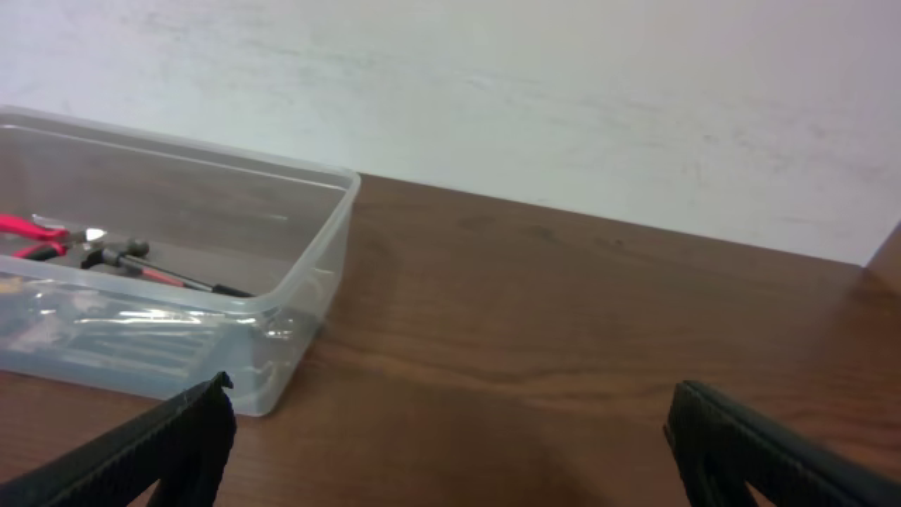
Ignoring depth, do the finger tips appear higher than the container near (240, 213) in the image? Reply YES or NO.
NO.
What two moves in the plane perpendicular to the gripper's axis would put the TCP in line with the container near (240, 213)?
Go 18.6 cm left and 6.6 cm down.
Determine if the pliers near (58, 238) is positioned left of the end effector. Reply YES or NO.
YES.
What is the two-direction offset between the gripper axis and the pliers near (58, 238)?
You'd move 30.6 cm left and 6.7 cm down.
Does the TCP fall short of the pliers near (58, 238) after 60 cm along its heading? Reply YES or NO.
NO.
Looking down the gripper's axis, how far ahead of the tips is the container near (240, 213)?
Around 30.9 cm forward.
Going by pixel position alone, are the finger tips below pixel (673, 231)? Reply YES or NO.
YES.
